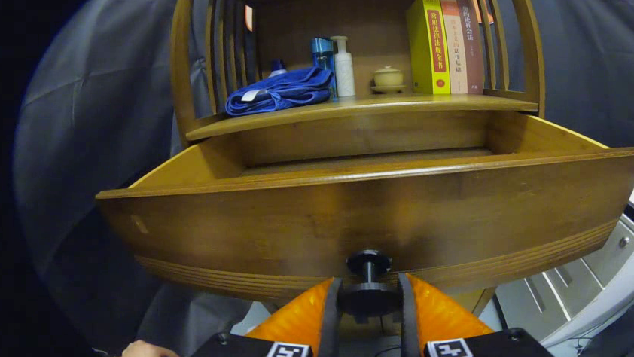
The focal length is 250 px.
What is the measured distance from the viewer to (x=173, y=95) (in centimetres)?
32.5

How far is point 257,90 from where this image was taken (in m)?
0.408

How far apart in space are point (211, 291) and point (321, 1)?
74.6cm

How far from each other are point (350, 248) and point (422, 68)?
505 mm

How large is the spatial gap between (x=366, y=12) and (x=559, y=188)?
2.152ft

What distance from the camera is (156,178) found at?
259 mm

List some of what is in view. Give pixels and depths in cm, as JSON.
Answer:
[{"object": "folded blue cloth", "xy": [278, 91], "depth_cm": 38.0}, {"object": "wooden drawer", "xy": [370, 202], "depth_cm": 13.7}, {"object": "white pump bottle", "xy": [343, 67], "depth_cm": 54.0}, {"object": "small lidded pot", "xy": [388, 78], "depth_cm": 50.2}]

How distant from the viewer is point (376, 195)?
0.135m

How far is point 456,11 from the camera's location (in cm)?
33.3

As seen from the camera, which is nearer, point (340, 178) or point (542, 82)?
point (340, 178)

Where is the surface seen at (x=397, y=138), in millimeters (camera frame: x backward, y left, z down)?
(-416, -140, -82)

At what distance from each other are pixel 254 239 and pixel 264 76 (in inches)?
23.56

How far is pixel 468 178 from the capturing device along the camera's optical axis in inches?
4.74

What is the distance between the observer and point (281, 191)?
145 millimetres

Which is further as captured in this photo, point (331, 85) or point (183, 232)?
point (331, 85)

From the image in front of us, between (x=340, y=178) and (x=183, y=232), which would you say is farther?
(x=183, y=232)

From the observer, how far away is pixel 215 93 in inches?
16.48

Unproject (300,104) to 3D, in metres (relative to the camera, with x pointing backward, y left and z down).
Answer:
(-0.401, 0.031, -0.143)
